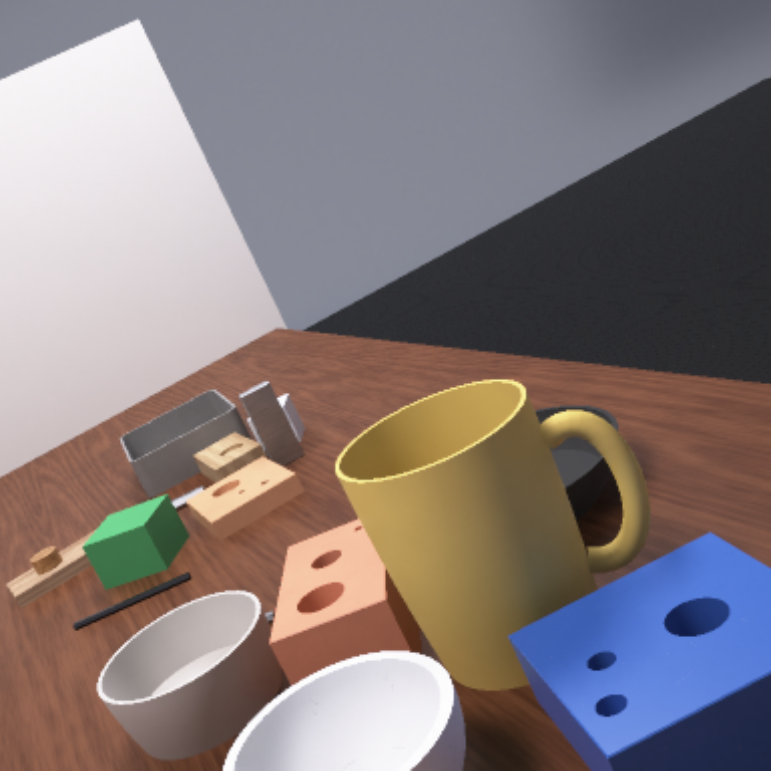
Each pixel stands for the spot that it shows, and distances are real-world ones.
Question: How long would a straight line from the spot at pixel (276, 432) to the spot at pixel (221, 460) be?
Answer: 0.056 metres

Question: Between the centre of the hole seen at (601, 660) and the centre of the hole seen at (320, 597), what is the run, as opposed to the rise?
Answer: 0.140 metres

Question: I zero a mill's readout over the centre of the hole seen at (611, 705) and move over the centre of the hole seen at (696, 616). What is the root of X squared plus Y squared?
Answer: 0.045 metres

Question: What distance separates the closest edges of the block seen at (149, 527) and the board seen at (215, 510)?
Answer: 0.012 metres

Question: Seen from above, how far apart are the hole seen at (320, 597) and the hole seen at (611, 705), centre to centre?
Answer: 0.155 metres

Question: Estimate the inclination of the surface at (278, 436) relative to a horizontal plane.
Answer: 90°

